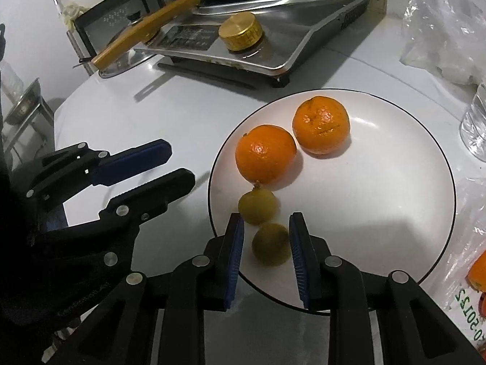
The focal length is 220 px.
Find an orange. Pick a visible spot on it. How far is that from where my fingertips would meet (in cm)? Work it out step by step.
Where the fingertips would meet: at (267, 221), depth ≈ 12.9 cm
Orange: at (320, 120), depth ≈ 15.2 cm
Ahead = object depth - fingertip depth = 15.2 - 12.9 = 2.3 cm
Right of the fingertips ≈ 3.7 cm
Down from the fingertips ≈ -6.5 cm
Distance = √(ahead² + right² + down²) = √(2.3² + 3.7² + (-6.5)²) = 7.8 cm
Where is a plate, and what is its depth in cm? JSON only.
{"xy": [380, 198], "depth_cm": 14.8}
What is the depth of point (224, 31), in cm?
17.6
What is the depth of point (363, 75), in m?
0.25
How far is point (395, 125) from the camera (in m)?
0.16
